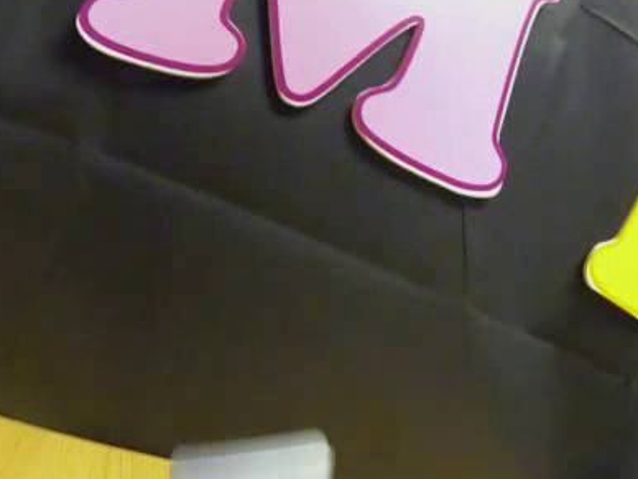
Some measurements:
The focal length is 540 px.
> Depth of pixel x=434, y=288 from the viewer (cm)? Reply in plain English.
Roughly 42.1 cm.
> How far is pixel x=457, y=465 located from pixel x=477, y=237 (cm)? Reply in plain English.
Around 26.1 cm.
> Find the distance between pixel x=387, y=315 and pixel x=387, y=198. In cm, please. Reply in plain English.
Around 10.5 cm.
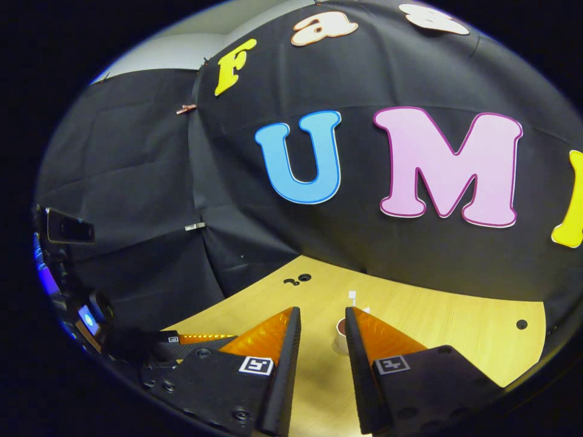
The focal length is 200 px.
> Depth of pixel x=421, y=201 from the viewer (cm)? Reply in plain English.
Roughly 39.3 cm.
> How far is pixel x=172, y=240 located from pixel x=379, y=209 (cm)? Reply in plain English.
Around 89.6 cm.
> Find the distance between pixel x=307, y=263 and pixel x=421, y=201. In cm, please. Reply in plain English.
Around 61.0 cm.
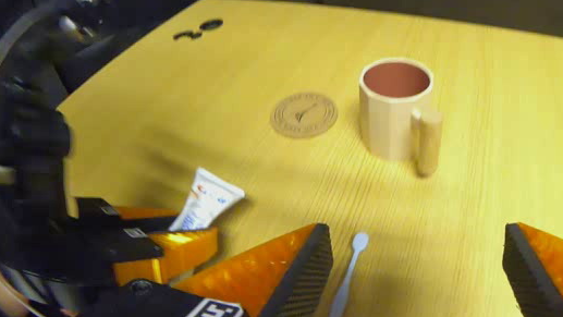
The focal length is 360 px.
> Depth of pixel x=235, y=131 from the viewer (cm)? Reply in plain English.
Roughly 47.0 cm.
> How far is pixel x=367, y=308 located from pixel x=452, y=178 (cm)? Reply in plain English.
Around 18.3 cm.
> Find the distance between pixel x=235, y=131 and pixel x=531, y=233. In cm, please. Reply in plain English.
Around 39.6 cm.
